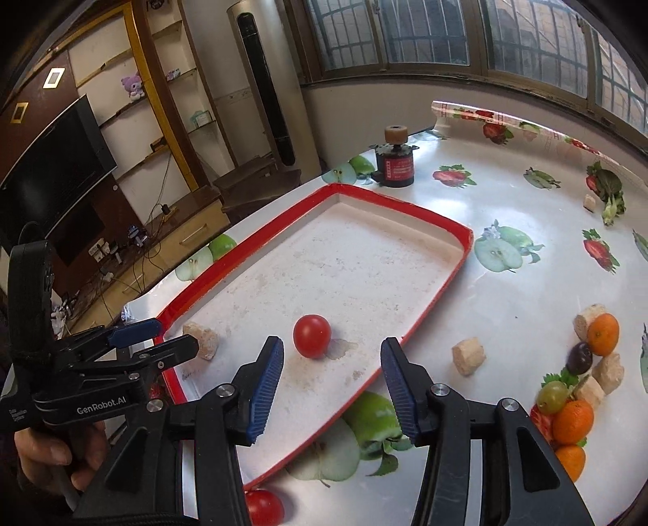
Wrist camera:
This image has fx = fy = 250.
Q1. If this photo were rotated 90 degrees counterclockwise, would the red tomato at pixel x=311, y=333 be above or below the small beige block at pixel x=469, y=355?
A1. below

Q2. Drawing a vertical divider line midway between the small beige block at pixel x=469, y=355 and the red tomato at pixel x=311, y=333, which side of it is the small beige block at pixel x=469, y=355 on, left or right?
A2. right

